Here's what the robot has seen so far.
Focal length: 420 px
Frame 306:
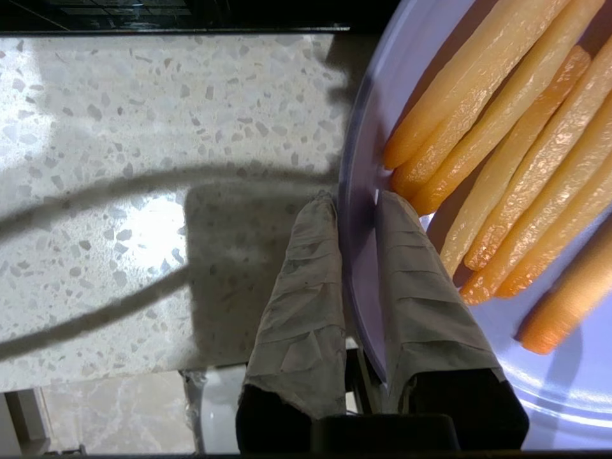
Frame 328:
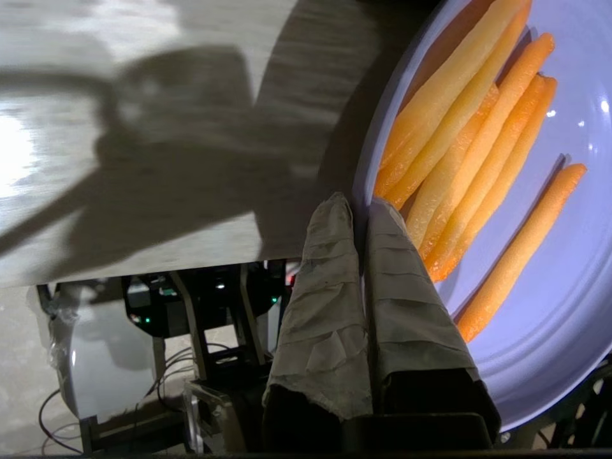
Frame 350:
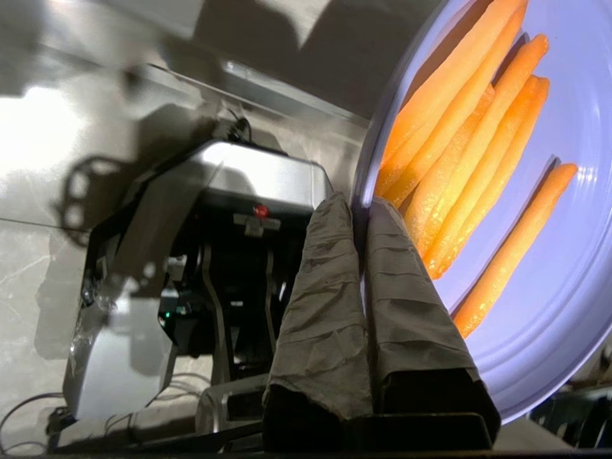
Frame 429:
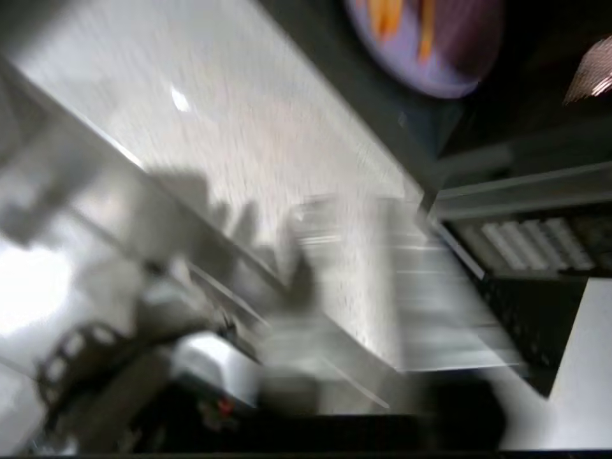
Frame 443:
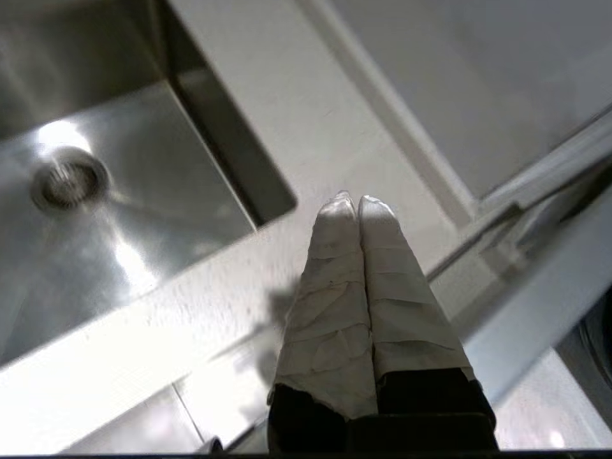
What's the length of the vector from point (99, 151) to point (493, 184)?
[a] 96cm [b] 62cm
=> [b]
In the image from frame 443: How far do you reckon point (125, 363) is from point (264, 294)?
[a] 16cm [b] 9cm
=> [a]
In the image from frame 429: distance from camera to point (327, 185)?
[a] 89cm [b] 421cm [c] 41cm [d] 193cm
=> [c]
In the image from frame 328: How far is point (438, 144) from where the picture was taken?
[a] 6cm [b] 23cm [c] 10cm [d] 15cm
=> [d]
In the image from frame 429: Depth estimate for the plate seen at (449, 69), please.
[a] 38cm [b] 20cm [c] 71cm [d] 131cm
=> [a]
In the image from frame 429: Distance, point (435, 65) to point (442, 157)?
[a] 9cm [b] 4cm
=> [a]
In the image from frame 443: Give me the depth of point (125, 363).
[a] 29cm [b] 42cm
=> [b]
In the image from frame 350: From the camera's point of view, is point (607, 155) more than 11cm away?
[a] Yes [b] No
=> [a]
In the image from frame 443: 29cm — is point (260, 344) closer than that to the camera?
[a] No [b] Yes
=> [a]
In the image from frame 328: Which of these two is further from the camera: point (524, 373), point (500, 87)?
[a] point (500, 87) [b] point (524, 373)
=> [b]
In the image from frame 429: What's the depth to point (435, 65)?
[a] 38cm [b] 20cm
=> [a]
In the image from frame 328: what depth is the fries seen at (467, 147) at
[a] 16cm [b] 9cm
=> [a]
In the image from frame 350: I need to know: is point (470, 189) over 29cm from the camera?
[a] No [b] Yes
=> [a]
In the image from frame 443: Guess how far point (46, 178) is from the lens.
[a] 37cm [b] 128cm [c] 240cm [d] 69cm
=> [d]
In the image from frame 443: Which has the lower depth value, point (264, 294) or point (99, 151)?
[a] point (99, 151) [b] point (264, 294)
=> [b]
